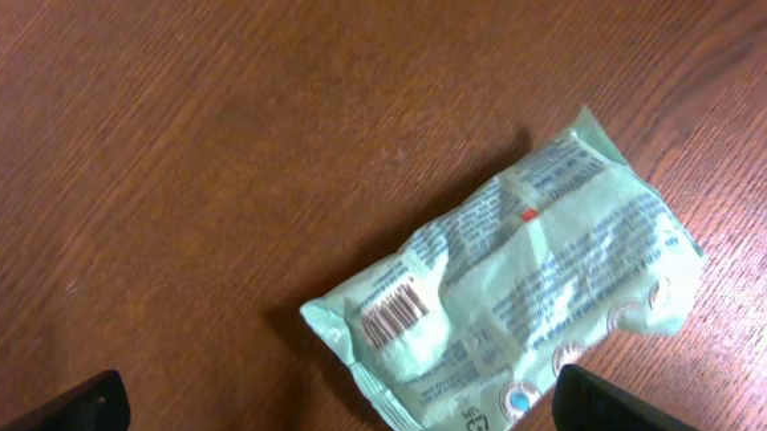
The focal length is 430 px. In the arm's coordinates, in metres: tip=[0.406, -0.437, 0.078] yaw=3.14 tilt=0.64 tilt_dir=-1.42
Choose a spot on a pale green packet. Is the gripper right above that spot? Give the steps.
Pale green packet: pixel (561, 259)
Where the gripper would land: (361, 363)
Error right in the image ≈ 0.064 m
Error up in the image ≈ 0.034 m
Image right, in the arm's axes = (cos(yaw), sin(yaw)) = (cos(3.14), sin(3.14)) = (-1.000, 0.002)
Image up, in the arm's axes = (-sin(yaw), cos(yaw)) = (-0.002, -1.000)
Move = error right × image right + error up × image up = 0.064 × (-1.000, 0.002) + 0.034 × (-0.002, -1.000) = (-0.064, -0.034) m
Goal = tip + move = (0.406, -0.437) + (-0.064, -0.034) = (0.342, -0.471) m
Distance to move = √((-0.064)² + (-0.034)²) = 0.072 m
Lined up (within 0.02 m)? 0.072 ≥ 0.02, so no
